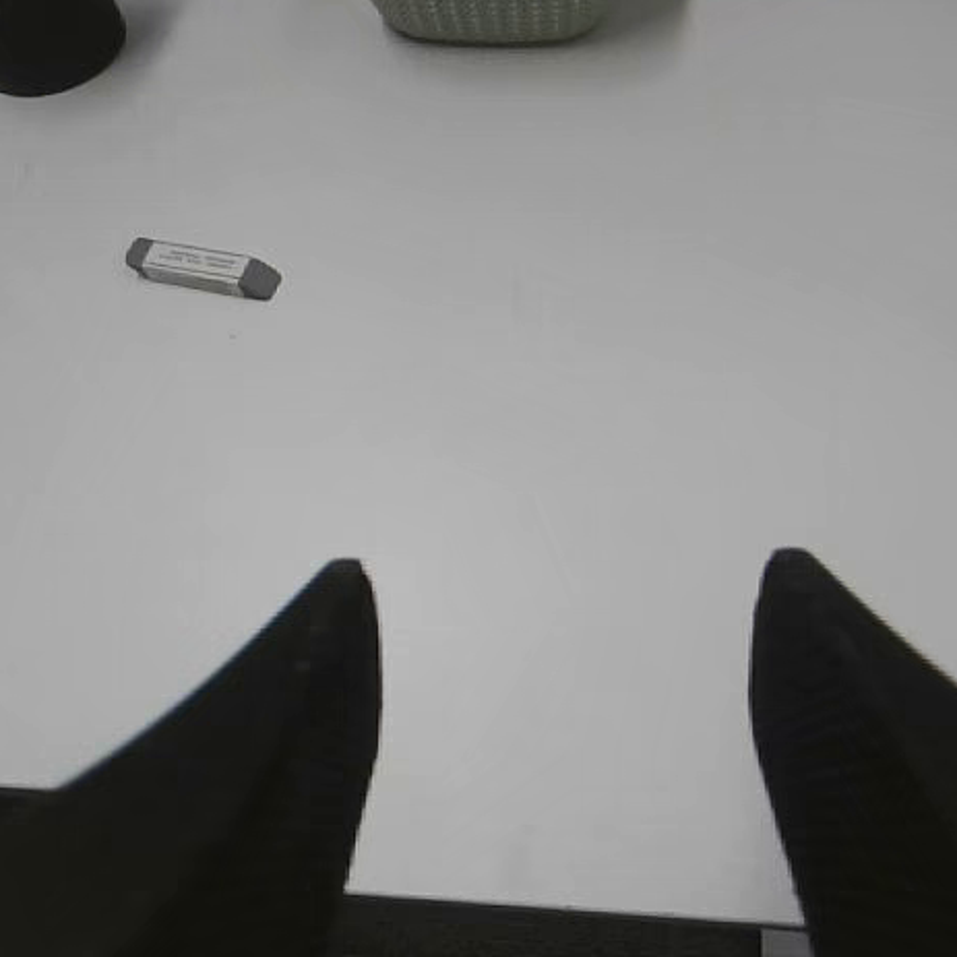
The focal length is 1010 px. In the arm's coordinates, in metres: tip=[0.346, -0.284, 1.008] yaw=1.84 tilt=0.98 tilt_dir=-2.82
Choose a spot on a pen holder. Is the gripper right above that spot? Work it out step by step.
Pen holder: at (461, 5)
Where the gripper would land: (620, 892)
Error right in the picture ≈ -0.059 m
Error up in the picture ≈ 0.389 m
Picture right, in the arm's axes = (cos(yaw), sin(yaw)) = (cos(1.84), sin(1.84)) = (-0.266, 0.964)
Picture up, in the arm's axes = (-sin(yaw), cos(yaw)) = (-0.964, -0.266)
Move = error right * picture right + error up * picture up = -0.059 * (-0.266, 0.964) + 0.389 * (-0.964, -0.266) = (-0.359, -0.160) m
New position = tip + move = (0.346, -0.284) + (-0.359, -0.160) = (-0.013, -0.444) m
Distance to move = sqrt((-0.359)^2 + (-0.160)^2) = 0.393 m
Lined up (within 0.02 m)? 0.393 >= 0.02, so no
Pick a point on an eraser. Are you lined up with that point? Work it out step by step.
Eraser: at (164, 263)
Where the gripper would land: (620, 892)
Error right in the picture ≈ -0.187 m
Error up in the picture ≈ 0.253 m
Picture right, in the arm's axes = (cos(yaw), sin(yaw)) = (cos(1.84), sin(1.84)) = (-0.266, 0.964)
Picture up, in the arm's axes = (-sin(yaw), cos(yaw)) = (-0.964, -0.266)
Move = error right * picture right + error up * picture up = -0.187 * (-0.266, 0.964) + 0.253 * (-0.964, -0.266) = (-0.194, -0.248) m
New position = tip + move = (0.346, -0.284) + (-0.194, -0.248) = (0.152, -0.532) m
Distance to move = sqrt((-0.194)^2 + (-0.248)^2) = 0.315 m
Lined up (within 0.02 m)? 0.315 >= 0.02, so no
